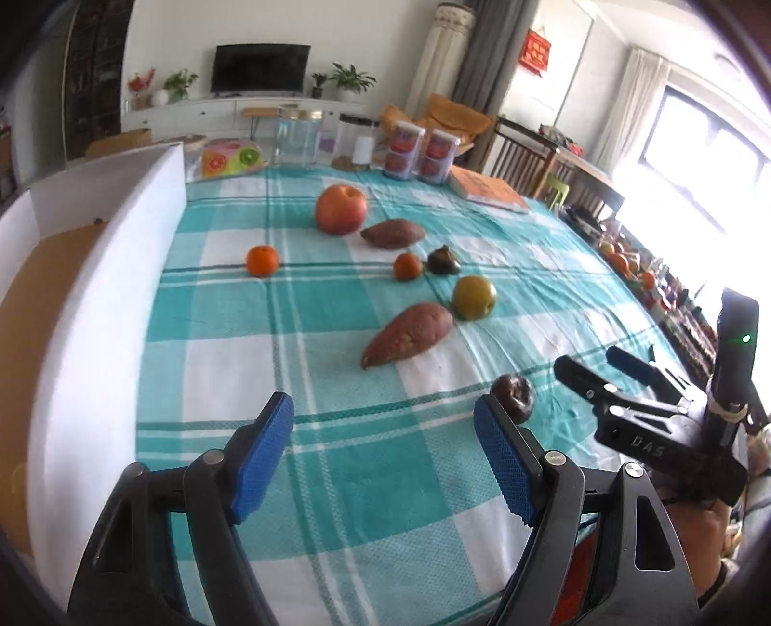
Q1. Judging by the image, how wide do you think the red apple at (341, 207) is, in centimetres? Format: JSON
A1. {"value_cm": 6.5}

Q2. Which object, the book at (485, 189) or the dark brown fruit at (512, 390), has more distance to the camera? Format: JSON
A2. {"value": "book"}

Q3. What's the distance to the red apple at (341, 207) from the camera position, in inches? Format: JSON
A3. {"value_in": 13.5}

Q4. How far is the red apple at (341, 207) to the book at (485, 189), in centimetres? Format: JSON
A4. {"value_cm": 43.5}

